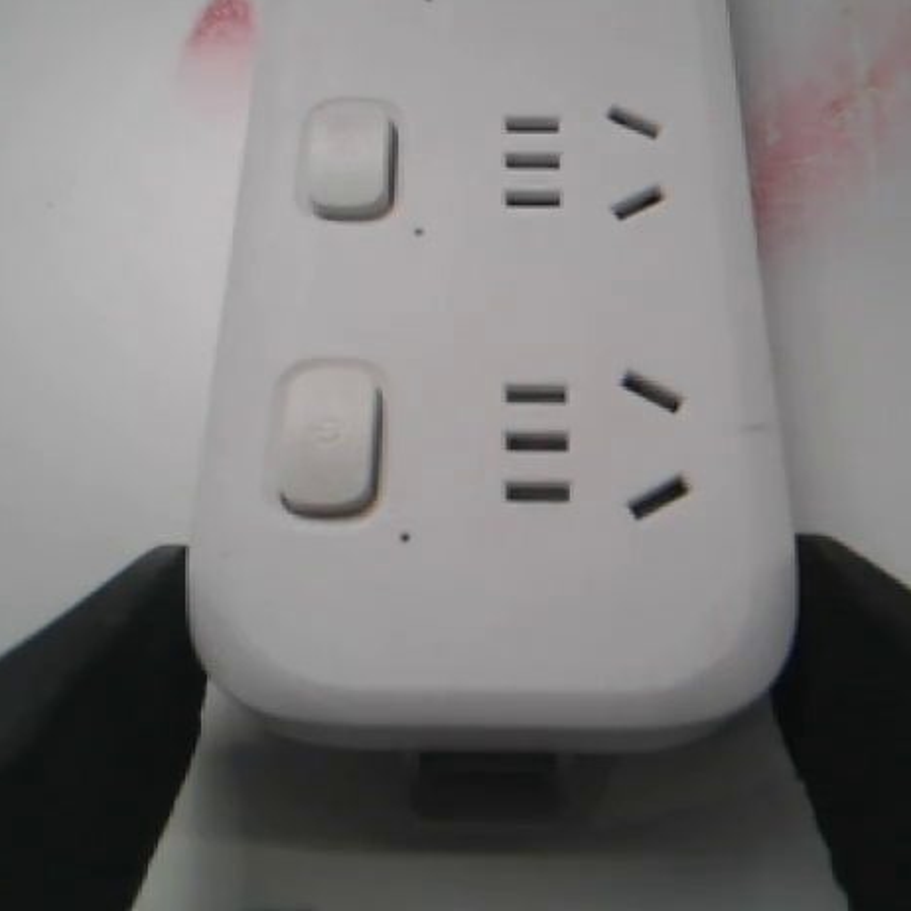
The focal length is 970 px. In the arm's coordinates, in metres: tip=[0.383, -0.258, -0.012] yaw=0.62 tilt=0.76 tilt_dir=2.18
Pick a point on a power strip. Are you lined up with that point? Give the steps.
Power strip: pixel (505, 616)
Where the gripper would land if it went straight down: (494, 652)
Offset right in the picture ≈ 0.000 m
Offset up in the picture ≈ 0.000 m
Picture right, in the arm's axes = (cos(yaw), sin(yaw)) = (cos(0.62), sin(0.62)) = (0.814, 0.581)
Picture up, in the arm's axes = (-sin(yaw), cos(yaw)) = (-0.581, 0.814)
Move = offset right × picture right + offset up × picture up = 0.000 × (0.814, 0.581) + 0.000 × (-0.581, 0.814) = (0.000, 0.000) m
Goal = tip + move = (0.383, -0.258) + (0.000, 0.000) = (0.383, -0.258) m
Length of the move = √(0.000² + 0.000²) = 0.000 m
Lined up (within 0.02 m)? 0.000 < 0.02, so yes
